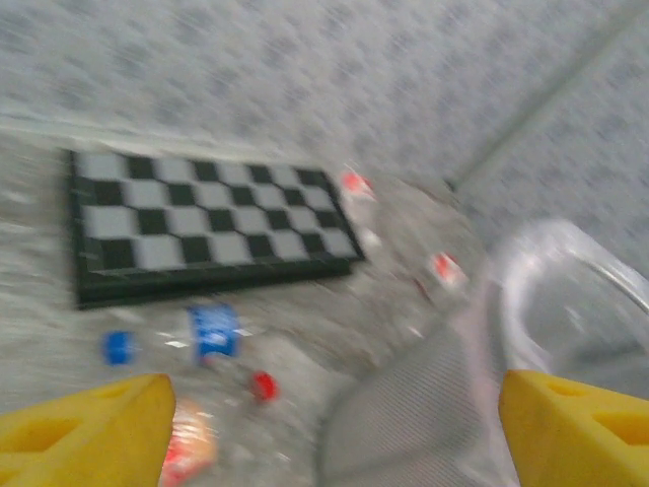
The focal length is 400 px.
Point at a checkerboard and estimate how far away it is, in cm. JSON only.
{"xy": [165, 227], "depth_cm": 44.0}
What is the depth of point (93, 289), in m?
0.37
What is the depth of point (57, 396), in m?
0.34
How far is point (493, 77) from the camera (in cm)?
71.4
